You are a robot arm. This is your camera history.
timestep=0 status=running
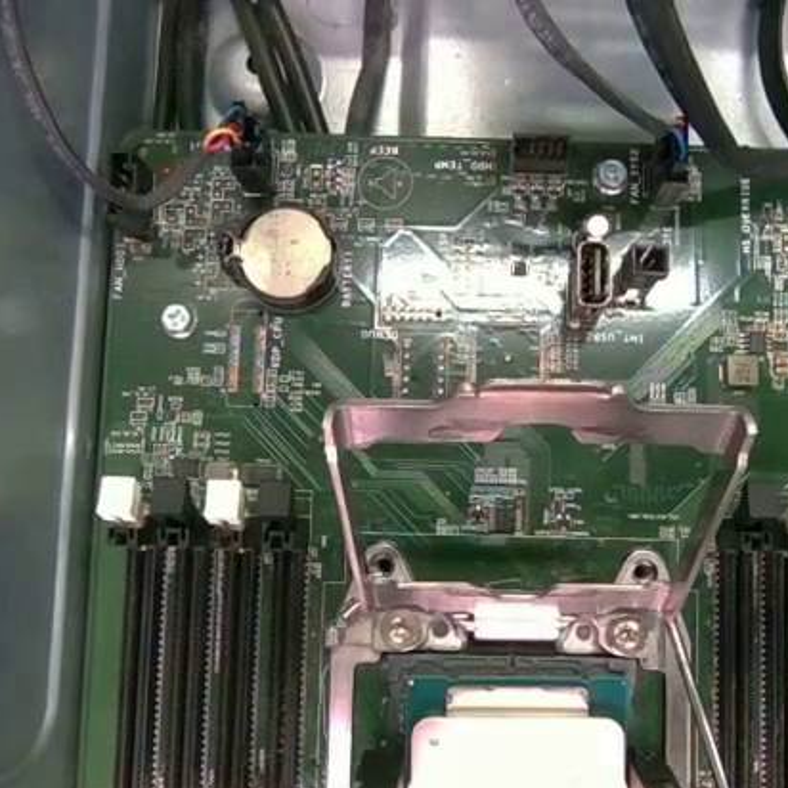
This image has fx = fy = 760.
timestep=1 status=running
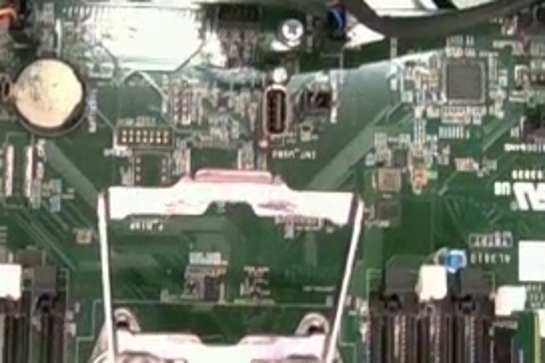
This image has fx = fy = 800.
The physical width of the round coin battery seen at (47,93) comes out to two centimetres.
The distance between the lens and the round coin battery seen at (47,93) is twenty-three centimetres.
